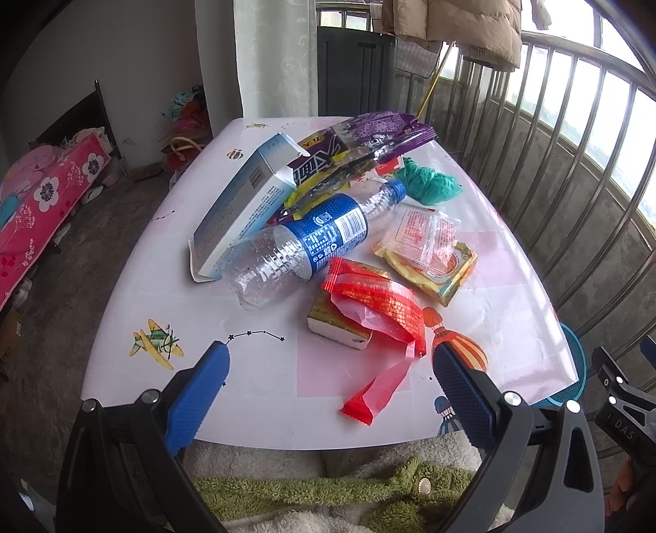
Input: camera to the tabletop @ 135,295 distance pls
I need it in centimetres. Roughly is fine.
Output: In this image, the depth of the tabletop @ 135,295 is roughly 24 cm.
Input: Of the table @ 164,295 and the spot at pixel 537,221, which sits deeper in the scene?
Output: Given the table @ 164,295 and the spot at pixel 537,221, the farther one from the lens is the spot at pixel 537,221.
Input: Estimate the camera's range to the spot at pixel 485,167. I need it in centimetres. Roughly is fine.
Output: The spot at pixel 485,167 lies at roughly 111 cm from the camera.
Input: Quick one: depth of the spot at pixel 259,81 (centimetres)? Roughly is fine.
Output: The depth of the spot at pixel 259,81 is 70 cm.
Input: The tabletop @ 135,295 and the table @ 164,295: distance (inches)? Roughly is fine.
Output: The tabletop @ 135,295 and the table @ 164,295 sit about 2 in from each other.
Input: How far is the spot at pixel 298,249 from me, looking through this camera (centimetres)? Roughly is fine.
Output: From where the picture was taken, the spot at pixel 298,249 is about 21 cm away.
